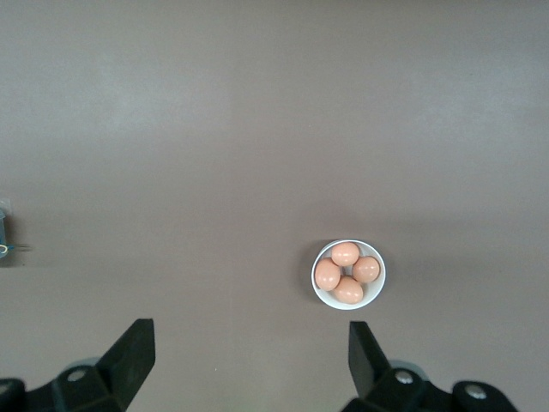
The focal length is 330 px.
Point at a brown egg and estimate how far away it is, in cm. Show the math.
Pixel: (366, 266)
Edges: (352, 269), (379, 269)
Size in the image = 379 − 352 = 27 px
Physical size ≈ 4.2 cm
Depth = focal length × physical size ÷ size in the image = 330 × 4.2 ÷ 27 = 51.3 cm
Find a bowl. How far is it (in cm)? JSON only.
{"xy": [372, 287], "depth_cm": 54.4}
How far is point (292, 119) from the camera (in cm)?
53.2
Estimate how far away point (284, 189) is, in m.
0.552
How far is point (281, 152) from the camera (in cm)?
54.1
